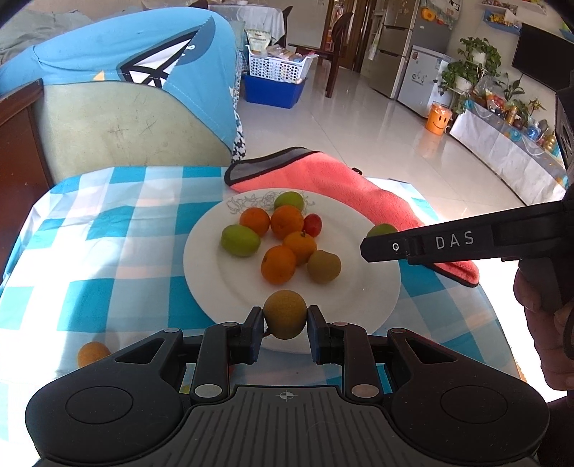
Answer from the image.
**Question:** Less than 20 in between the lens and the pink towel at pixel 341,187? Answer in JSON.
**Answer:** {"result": true}

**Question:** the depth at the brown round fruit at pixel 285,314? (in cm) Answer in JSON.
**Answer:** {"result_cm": 13.9}

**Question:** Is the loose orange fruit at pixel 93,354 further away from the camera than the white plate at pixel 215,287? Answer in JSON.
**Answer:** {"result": false}

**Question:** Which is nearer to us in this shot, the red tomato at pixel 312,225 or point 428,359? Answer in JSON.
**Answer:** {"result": "point 428,359"}

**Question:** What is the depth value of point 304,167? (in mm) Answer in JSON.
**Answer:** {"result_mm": 346}

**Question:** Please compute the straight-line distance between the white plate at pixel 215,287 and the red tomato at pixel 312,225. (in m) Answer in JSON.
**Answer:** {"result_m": 0.116}

